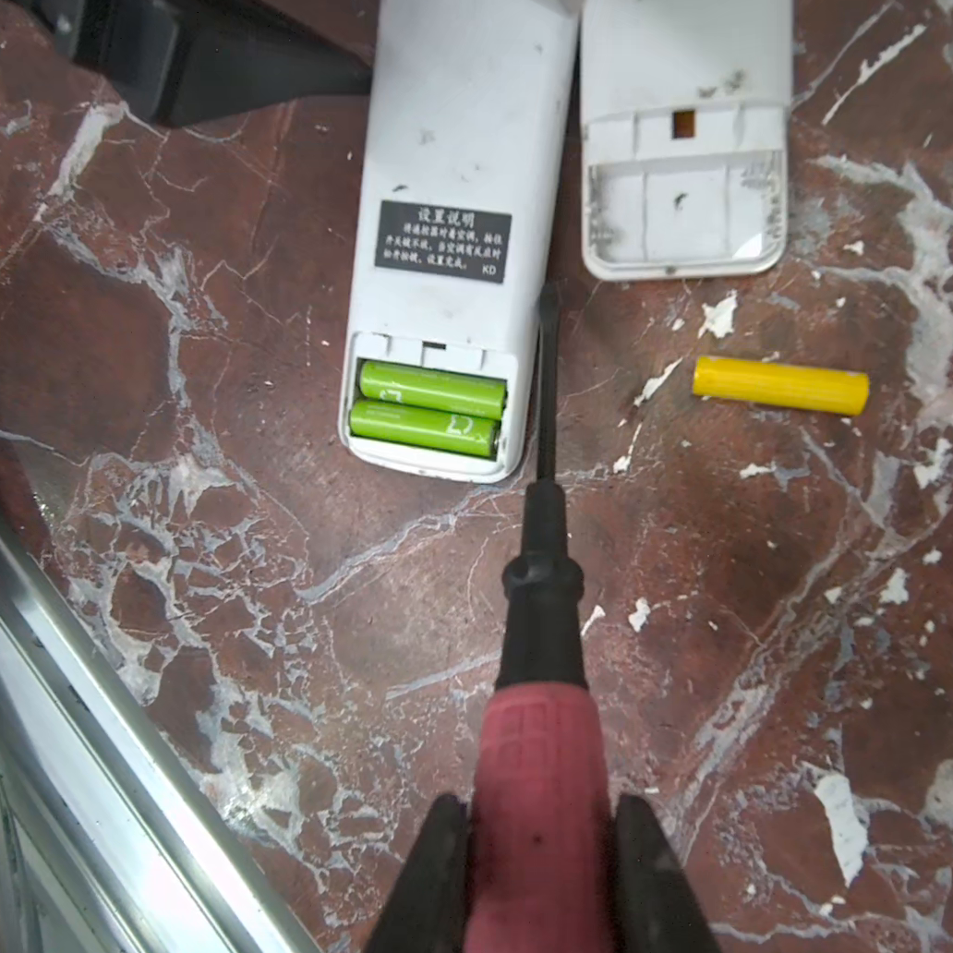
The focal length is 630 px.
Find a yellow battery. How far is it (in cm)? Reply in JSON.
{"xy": [767, 383], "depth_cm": 16.6}
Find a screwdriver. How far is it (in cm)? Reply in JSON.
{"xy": [539, 941], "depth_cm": 7.1}
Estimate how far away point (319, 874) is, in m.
0.202
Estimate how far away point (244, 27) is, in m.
0.142
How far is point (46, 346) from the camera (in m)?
0.224
